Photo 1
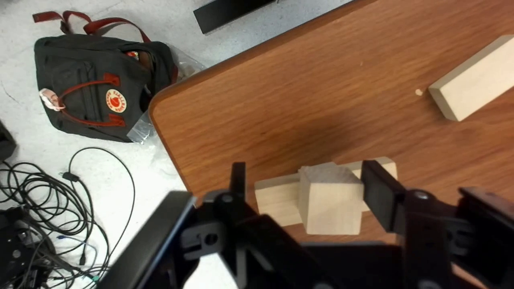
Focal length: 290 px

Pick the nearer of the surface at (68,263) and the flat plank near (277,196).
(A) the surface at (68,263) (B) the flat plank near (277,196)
B

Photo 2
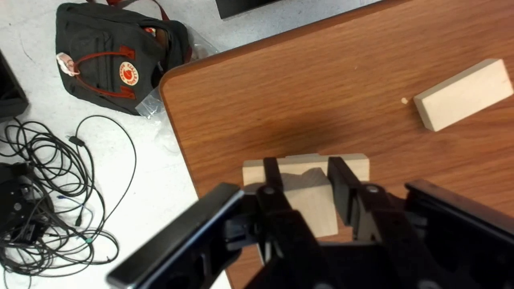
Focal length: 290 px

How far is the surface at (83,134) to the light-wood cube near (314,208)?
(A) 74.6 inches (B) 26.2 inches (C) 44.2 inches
C

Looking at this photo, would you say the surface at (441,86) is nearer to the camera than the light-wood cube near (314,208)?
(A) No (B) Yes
A

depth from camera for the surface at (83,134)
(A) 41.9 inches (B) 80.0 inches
A

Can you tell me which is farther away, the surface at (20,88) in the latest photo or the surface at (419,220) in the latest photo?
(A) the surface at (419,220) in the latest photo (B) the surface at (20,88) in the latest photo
B

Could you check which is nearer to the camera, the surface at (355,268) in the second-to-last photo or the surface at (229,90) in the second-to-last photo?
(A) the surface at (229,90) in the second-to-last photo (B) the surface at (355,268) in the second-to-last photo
B

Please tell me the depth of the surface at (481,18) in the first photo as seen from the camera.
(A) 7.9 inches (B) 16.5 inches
A

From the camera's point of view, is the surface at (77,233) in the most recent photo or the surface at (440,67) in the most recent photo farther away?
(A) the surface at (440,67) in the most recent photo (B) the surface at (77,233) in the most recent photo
B

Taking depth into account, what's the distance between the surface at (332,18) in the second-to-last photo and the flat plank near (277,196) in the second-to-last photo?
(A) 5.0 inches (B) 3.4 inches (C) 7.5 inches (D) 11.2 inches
A

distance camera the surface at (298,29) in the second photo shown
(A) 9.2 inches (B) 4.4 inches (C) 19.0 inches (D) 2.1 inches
A

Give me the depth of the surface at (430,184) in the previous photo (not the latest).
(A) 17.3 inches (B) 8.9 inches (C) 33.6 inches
B

